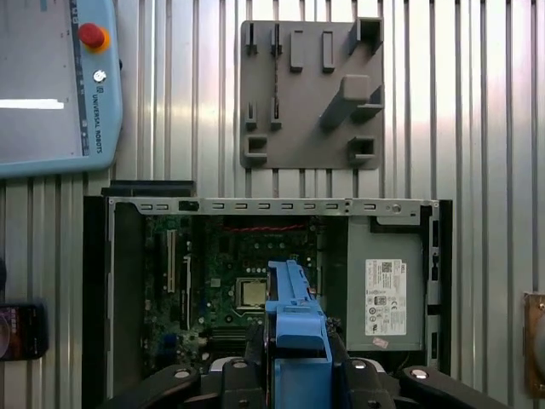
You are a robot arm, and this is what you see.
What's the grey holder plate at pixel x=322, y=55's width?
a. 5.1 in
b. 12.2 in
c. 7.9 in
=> c
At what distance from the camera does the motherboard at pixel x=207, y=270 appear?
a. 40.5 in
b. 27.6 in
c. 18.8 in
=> c
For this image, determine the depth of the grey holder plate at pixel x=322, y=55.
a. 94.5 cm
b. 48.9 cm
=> b
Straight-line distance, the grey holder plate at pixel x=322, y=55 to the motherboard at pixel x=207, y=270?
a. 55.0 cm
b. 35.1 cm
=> b
